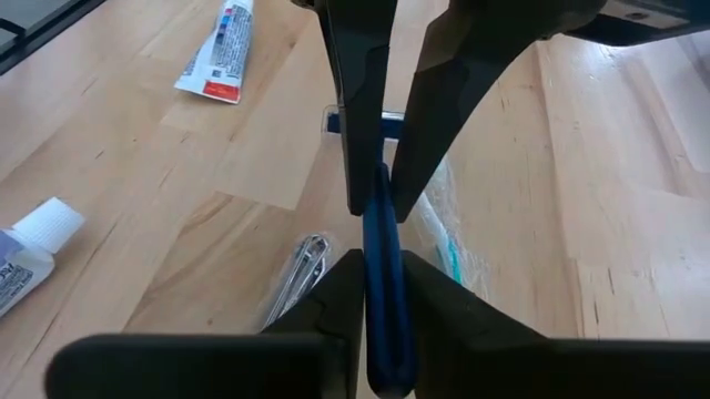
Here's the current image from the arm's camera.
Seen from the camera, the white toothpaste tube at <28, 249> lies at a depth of 14 cm.
